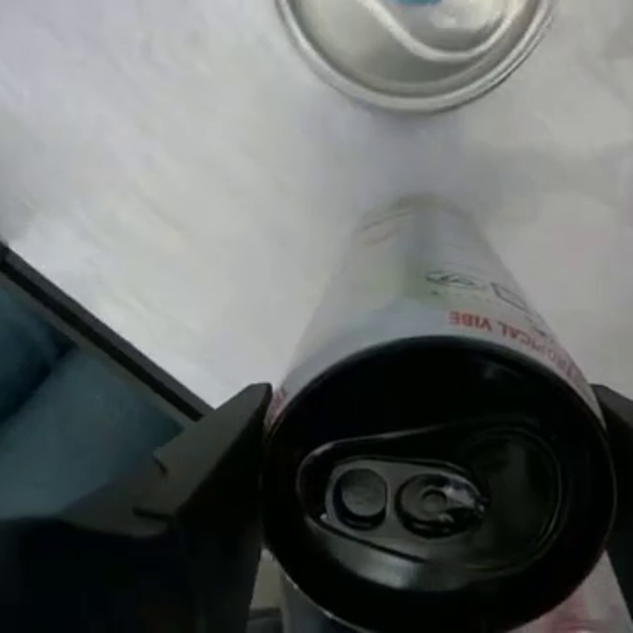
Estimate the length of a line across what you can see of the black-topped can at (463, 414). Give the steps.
Actual span ≈ 4.8 cm
Endpoints: (271, 414), (600, 414)
Span in the image = 600 − 271 = 329 px
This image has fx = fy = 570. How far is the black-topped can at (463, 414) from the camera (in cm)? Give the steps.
Distance = focal length × actual span / span in the image = 570 × 4.8 / 329 = 8.3 cm
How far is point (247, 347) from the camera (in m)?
0.272
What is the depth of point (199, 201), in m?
0.249
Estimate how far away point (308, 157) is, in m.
0.239
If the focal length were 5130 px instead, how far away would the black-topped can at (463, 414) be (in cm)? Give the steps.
Distance = focal length × actual span / span in the image = 5130 × 4.8 / 329 = 74.8 cm
